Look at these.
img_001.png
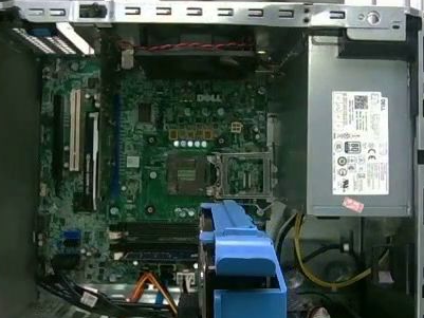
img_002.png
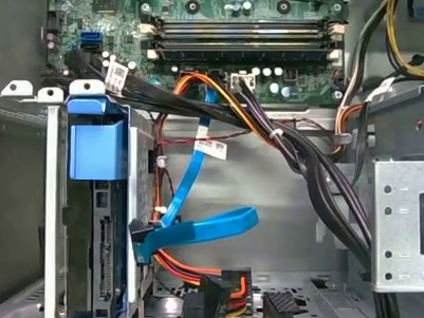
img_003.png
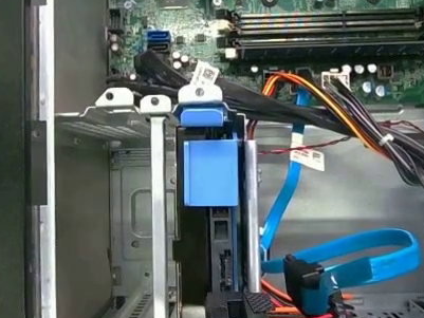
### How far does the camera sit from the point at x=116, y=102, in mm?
166 mm

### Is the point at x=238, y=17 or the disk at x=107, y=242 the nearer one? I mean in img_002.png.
the disk at x=107, y=242

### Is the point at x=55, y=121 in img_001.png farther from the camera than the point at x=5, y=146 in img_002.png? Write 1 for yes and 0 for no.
1

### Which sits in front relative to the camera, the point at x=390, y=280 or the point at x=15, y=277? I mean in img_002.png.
the point at x=390, y=280

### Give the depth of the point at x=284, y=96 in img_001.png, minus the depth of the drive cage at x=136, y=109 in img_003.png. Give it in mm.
236 mm

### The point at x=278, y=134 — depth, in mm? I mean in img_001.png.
430 mm

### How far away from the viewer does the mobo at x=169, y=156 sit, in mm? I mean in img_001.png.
450 mm

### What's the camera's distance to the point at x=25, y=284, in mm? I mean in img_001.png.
413 mm

